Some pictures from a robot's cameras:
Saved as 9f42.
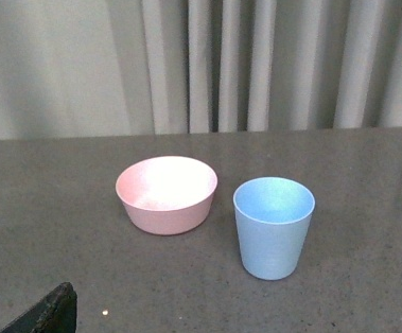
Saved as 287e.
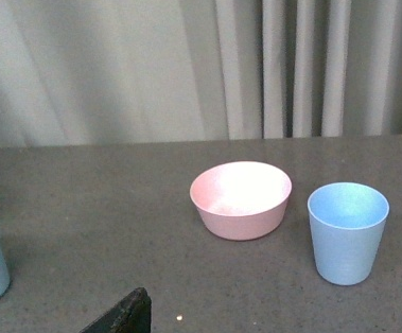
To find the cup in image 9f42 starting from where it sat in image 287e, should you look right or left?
left
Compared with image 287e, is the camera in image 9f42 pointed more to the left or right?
right
